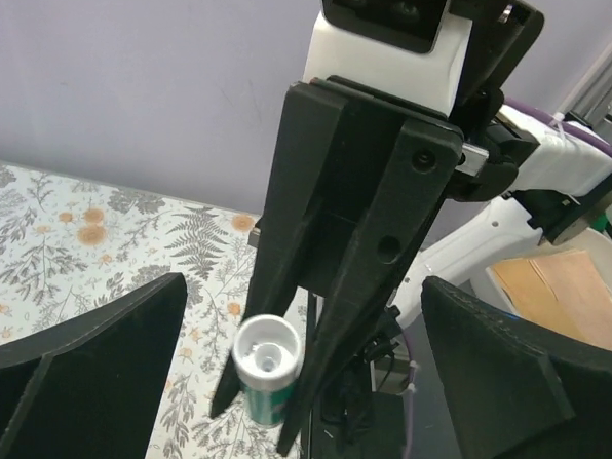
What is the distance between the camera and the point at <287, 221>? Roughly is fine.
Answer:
~0.15 meters.
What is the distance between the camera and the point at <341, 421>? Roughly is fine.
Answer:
~0.51 meters.
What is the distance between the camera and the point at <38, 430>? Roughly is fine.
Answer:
~0.07 meters.
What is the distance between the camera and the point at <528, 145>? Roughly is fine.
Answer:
~0.27 meters.
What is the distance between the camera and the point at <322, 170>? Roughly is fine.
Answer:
~0.15 meters.
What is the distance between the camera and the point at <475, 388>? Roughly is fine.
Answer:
~0.10 meters.
